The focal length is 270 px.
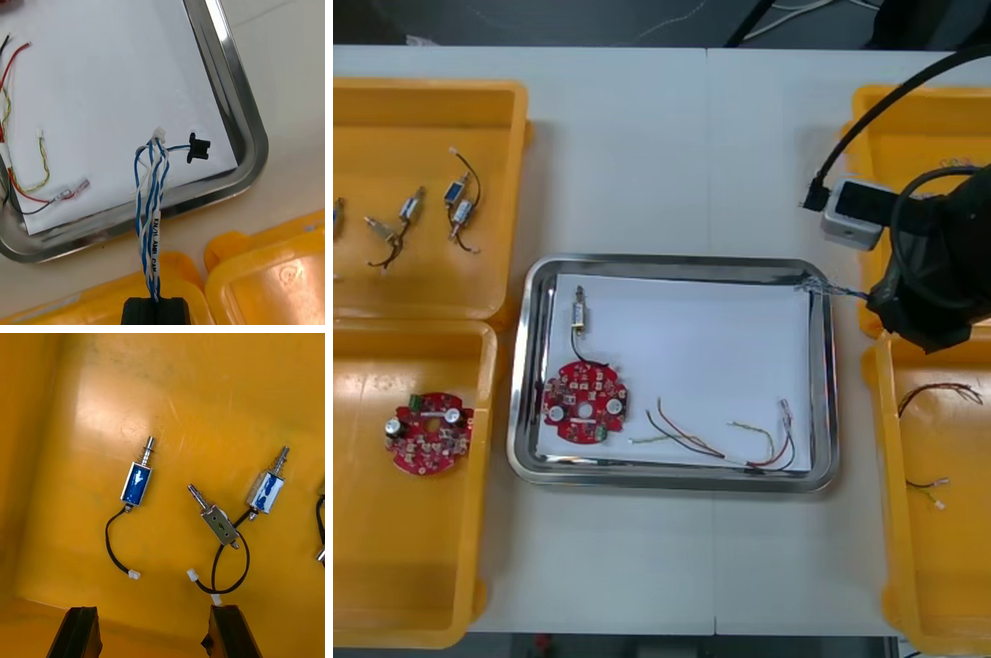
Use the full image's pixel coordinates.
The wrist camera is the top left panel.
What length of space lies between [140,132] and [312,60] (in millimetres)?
161

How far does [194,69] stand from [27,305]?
295 mm

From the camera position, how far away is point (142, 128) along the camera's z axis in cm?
24.5

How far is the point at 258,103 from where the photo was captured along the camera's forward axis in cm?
24.2

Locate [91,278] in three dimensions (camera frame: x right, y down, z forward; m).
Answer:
(-0.073, 0.119, 0.267)

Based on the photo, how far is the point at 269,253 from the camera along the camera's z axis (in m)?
0.186

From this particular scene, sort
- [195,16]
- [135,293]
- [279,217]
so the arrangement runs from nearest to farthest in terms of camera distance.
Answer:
[135,293] < [195,16] < [279,217]

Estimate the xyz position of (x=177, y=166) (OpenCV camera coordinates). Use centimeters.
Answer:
(1.3, 0.4, 24.5)

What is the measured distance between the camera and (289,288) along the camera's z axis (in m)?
0.254

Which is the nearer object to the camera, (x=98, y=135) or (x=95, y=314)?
(x=95, y=314)

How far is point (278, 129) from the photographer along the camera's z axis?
24.3 centimetres

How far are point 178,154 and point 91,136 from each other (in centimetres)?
8.3

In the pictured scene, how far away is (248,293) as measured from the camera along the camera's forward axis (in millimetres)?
257

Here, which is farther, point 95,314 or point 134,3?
point 134,3

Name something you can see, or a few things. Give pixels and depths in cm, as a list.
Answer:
- metal tray (230, 75): 21.5 cm

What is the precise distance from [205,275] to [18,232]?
0.609 ft

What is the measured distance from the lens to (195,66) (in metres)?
0.239

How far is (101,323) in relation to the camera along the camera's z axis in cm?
26.8
